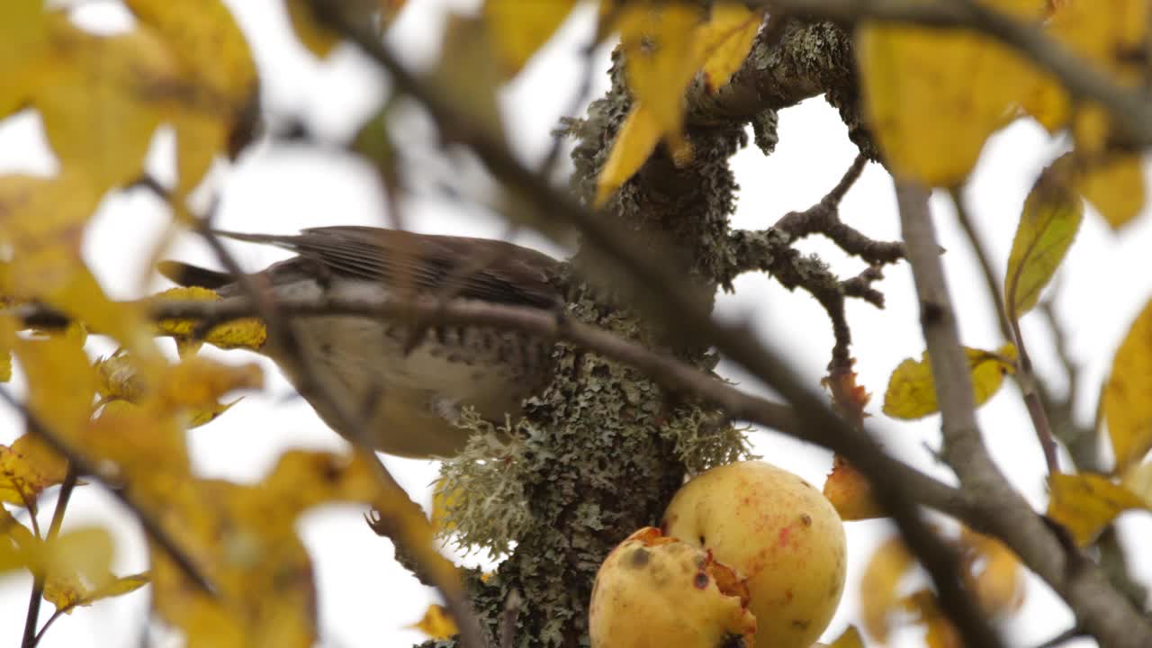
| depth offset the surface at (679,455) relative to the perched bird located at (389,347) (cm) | -18.8 |
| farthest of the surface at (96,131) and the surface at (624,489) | surface at (624,489) |
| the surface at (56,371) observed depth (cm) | 37.8 |
